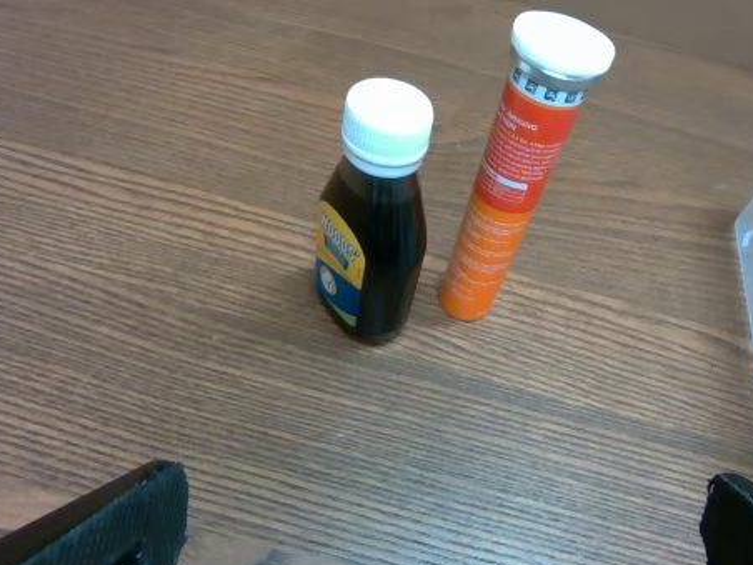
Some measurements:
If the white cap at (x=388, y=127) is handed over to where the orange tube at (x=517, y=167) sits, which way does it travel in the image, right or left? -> Right.
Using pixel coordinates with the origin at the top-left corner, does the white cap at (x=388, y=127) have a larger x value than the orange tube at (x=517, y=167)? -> No.
